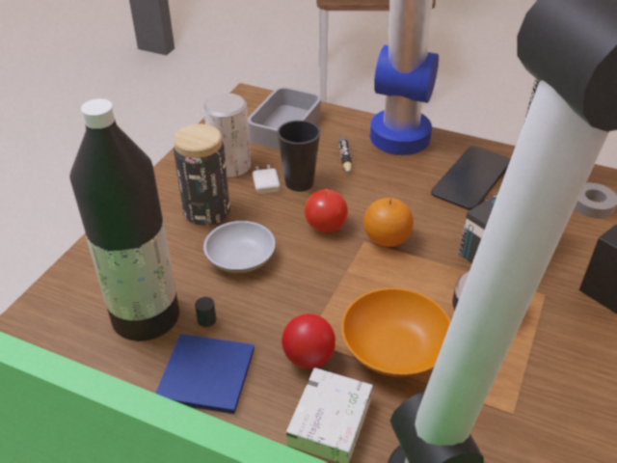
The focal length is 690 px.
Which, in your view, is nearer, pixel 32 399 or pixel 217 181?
pixel 32 399

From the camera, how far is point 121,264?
2.531 ft

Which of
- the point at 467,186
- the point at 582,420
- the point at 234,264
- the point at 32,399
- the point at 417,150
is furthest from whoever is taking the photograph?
the point at 417,150

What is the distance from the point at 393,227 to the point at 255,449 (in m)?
0.570

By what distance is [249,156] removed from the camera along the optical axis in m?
1.112

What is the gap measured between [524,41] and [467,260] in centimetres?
58.3

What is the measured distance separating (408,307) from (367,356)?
0.291ft

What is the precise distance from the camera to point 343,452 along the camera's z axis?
72.0 centimetres

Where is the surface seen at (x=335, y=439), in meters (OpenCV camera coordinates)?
(0.029, 0.219, 0.726)

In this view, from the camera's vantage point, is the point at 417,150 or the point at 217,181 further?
the point at 417,150

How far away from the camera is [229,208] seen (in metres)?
1.040

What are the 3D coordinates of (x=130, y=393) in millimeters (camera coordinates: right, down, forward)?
(-114, 104, 442)

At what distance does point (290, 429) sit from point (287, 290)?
0.232 metres

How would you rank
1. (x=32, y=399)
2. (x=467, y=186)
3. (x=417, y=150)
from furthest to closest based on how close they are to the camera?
(x=417, y=150)
(x=467, y=186)
(x=32, y=399)

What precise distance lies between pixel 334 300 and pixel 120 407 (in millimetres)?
500

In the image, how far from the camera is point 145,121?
9.042 feet

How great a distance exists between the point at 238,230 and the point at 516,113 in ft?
6.866

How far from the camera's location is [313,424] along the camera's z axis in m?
0.739

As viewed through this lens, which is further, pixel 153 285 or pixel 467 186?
pixel 467 186

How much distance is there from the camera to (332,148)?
3.861 ft

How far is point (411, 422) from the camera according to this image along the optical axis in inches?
25.19

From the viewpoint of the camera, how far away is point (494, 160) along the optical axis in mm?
1135

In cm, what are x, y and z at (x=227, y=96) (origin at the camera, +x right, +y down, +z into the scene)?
(-12.7, -20.9, 106.7)
